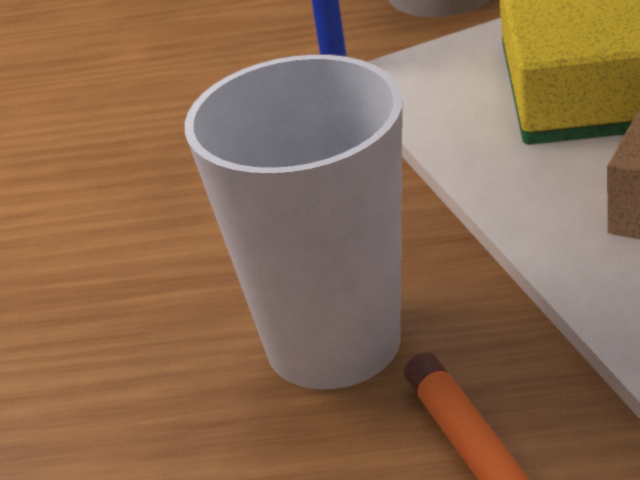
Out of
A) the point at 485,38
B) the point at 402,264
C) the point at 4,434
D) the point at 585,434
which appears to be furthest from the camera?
the point at 485,38

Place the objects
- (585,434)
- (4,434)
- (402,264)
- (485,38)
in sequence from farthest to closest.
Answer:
1. (485,38)
2. (402,264)
3. (4,434)
4. (585,434)

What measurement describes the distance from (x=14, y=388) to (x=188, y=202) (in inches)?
5.03

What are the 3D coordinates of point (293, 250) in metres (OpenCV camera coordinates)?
(-0.009, 0.003, 0.436)

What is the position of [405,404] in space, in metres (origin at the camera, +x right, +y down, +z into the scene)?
(0.031, 0.059, 0.472)

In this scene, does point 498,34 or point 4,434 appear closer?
point 4,434

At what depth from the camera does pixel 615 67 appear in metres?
0.55

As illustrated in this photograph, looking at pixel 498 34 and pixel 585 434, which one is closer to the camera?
pixel 585 434

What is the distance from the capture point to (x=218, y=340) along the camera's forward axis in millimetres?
514

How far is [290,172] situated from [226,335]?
0.402 feet

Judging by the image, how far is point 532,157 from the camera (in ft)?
1.87

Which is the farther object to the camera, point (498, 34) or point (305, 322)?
point (498, 34)

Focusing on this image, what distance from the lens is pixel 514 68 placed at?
58.3cm

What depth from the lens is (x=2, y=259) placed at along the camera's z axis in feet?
1.90

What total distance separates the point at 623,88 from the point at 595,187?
47mm

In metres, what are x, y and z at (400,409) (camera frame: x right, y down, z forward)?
(0.029, 0.061, 0.470)

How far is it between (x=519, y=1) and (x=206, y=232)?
7.01 inches

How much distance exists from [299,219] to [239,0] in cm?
35.1

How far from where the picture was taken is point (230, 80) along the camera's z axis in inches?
18.25

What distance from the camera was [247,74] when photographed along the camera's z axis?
467 mm

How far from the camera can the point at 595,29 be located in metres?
0.57

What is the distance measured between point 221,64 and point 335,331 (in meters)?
0.27

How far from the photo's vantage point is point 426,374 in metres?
0.46
